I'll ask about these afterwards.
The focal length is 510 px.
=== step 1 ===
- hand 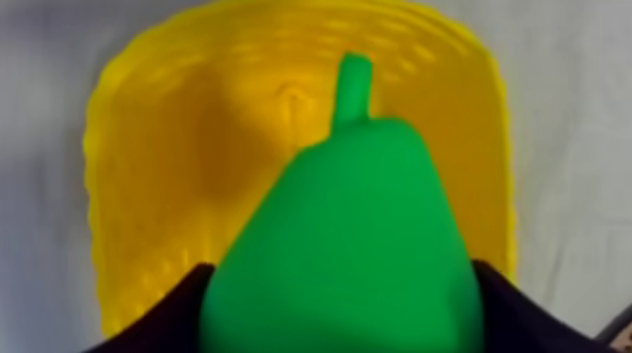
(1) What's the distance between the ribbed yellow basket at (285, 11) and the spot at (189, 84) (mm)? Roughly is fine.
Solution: 72 mm
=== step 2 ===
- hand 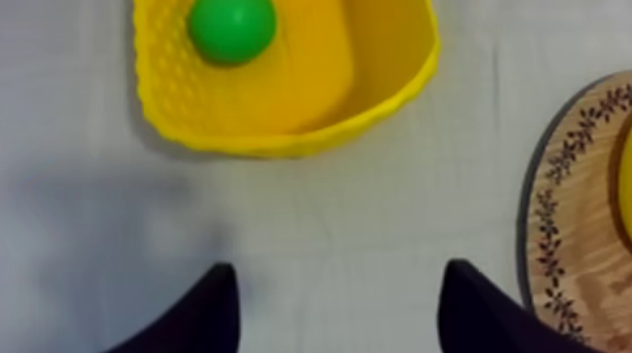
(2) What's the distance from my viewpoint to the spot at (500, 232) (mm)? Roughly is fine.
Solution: 400 mm
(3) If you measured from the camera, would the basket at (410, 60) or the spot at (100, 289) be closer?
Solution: the basket at (410, 60)
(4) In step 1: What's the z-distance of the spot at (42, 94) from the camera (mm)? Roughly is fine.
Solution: 318 mm
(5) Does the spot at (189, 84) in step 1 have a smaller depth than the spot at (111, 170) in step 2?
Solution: yes
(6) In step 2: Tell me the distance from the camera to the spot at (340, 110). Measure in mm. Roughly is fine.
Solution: 410 mm
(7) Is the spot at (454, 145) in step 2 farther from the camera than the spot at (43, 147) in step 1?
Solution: yes
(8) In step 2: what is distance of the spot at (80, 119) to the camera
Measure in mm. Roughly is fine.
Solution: 410 mm
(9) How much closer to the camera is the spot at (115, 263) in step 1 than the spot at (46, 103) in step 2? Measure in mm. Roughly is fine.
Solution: 202 mm
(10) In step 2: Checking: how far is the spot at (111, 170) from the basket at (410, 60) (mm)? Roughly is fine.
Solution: 259 mm
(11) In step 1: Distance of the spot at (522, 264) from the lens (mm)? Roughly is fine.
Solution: 339 mm
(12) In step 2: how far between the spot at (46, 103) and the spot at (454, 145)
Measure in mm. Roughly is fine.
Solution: 363 mm
